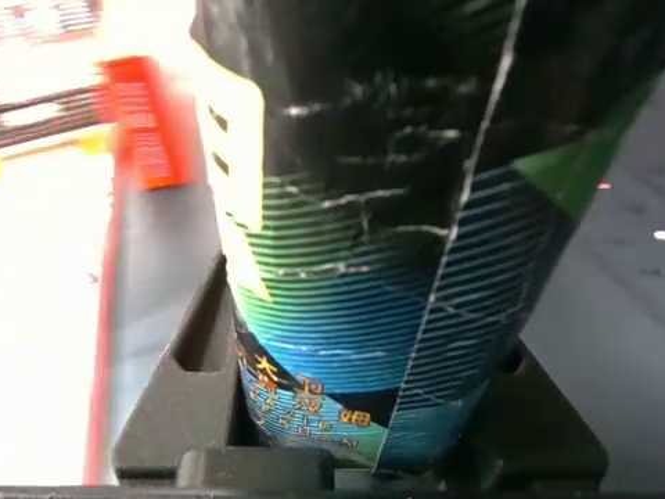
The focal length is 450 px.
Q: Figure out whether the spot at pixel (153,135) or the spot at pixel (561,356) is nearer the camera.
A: the spot at pixel (561,356)
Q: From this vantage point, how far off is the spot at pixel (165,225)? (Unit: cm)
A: 30.7 centimeters
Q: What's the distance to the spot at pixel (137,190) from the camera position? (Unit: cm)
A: 33.5 centimeters
